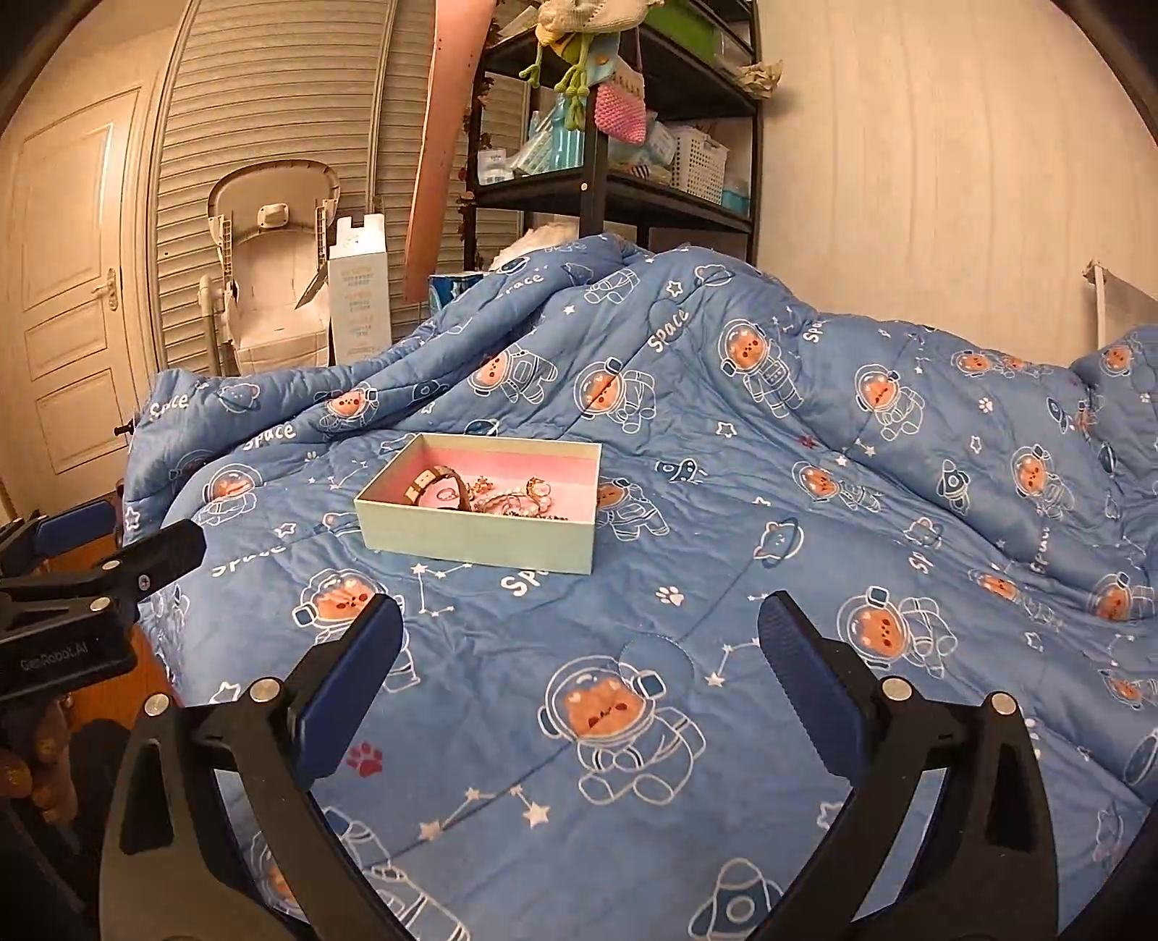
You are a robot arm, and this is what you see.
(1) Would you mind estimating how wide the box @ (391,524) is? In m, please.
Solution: Around 0.220 meters across.
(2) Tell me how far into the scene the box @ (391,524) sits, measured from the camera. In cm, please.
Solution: The depth is 33.9 centimeters.
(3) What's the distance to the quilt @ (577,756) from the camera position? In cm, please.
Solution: The depth is 20.5 centimeters.
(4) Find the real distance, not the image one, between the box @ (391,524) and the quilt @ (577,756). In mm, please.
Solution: They're about 230 millimeters apart.
